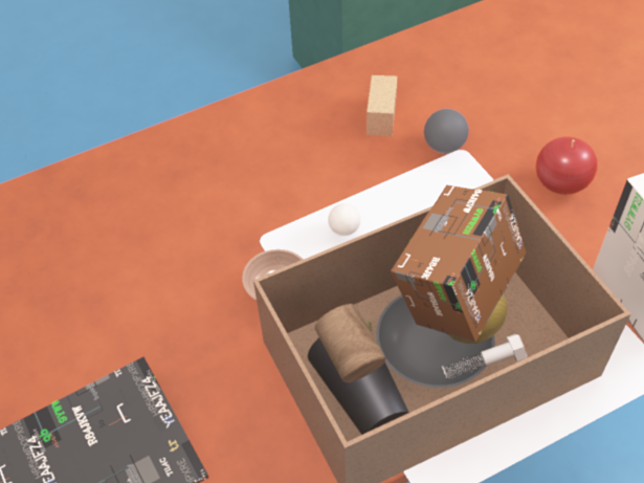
deeper of the cylinder located at column 349, row 343 and the ball located at column 446, row 131 = the ball
the point at column 229, row 20 z distance from camera = 2.632 m
the point at column 345, row 283 depth (from camera) = 0.918 m
which nearer the point at column 532, row 334 or the point at column 42, row 19 = the point at column 532, row 334
the point at column 371, row 378 depth value = 0.827 m
